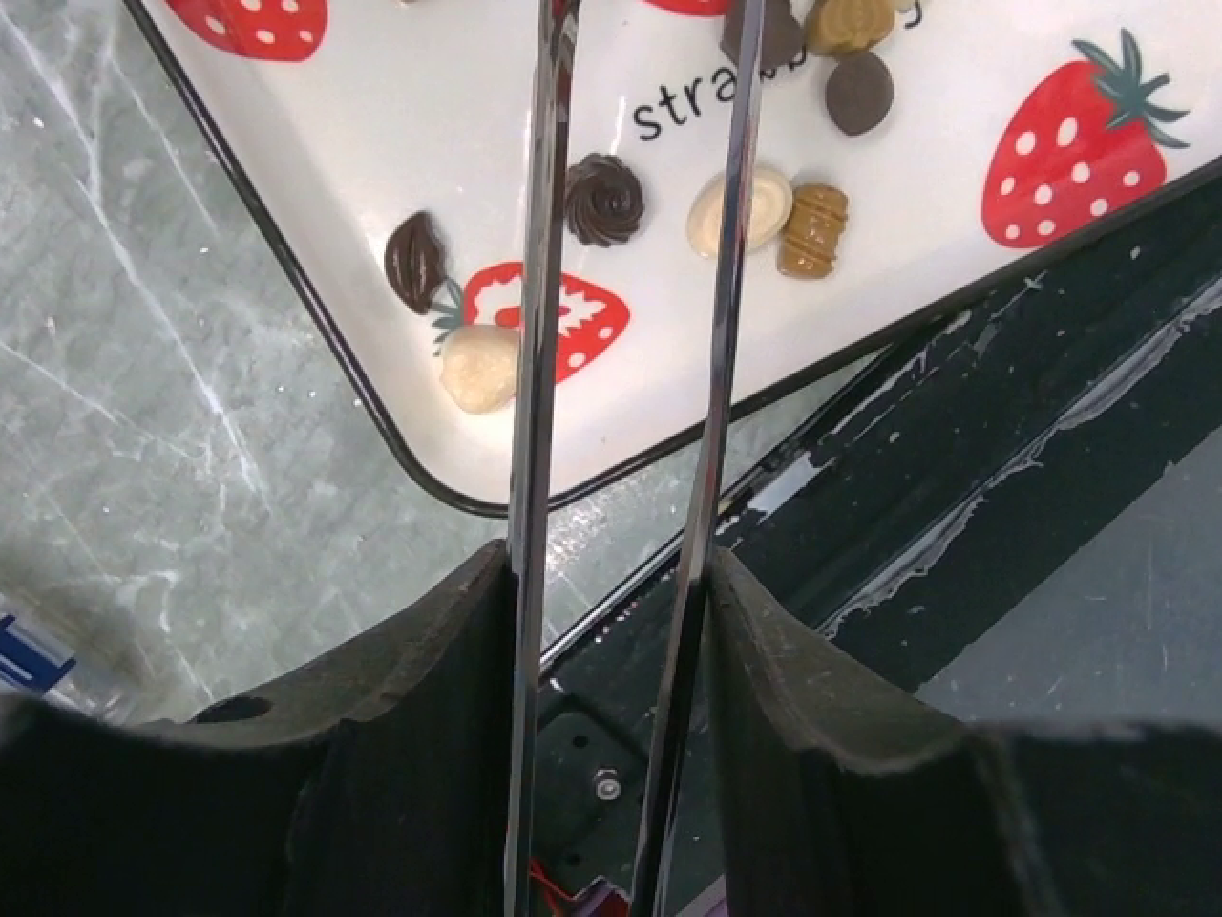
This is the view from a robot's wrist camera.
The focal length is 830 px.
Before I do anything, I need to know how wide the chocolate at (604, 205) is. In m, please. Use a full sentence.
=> To fit around the chocolate at (604, 205), the fingers should spread 0.026 m.
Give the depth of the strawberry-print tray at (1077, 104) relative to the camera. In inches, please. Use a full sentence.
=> From where the picture was taken, the strawberry-print tray at (1077, 104) is about 11.8 in away.
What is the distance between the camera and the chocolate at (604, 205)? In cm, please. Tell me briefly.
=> The chocolate at (604, 205) is at a depth of 26.9 cm.
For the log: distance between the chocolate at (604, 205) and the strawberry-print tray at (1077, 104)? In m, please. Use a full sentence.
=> The vector from the chocolate at (604, 205) to the strawberry-print tray at (1077, 104) has a length of 0.180 m.
